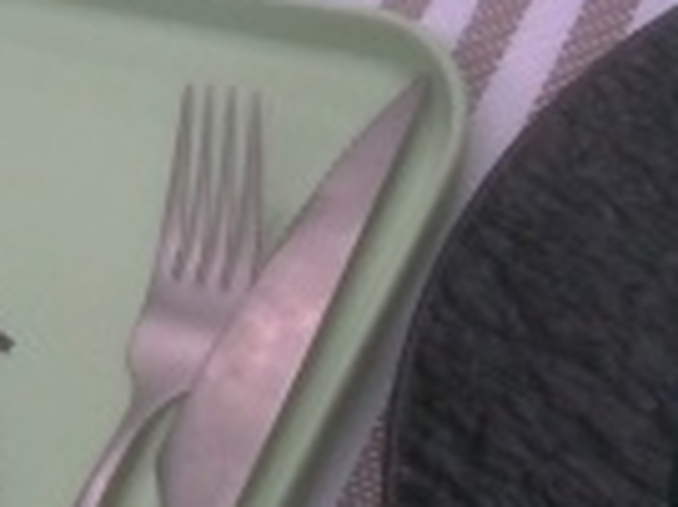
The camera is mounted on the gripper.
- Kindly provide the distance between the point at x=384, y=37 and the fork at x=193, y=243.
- 6.1 centimeters or so.
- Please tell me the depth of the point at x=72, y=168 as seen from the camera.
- Somewhere near 25.6 centimeters.
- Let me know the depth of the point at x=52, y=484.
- The camera is 21.4 centimeters from the point at x=52, y=484.
